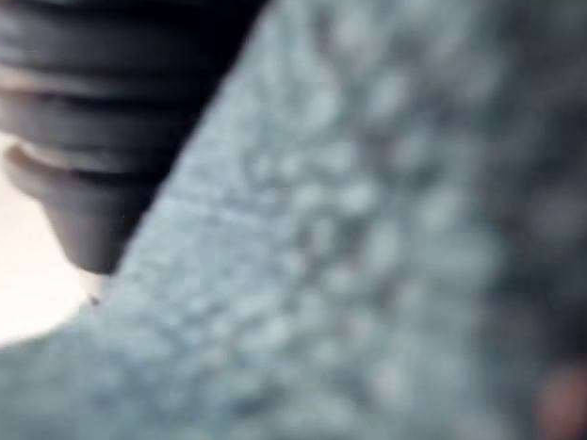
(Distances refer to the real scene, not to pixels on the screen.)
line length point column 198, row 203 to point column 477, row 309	4.8 centimetres
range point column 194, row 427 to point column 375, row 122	4.0 centimetres
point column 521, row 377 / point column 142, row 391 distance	4.1 centimetres
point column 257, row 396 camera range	3.1 centimetres
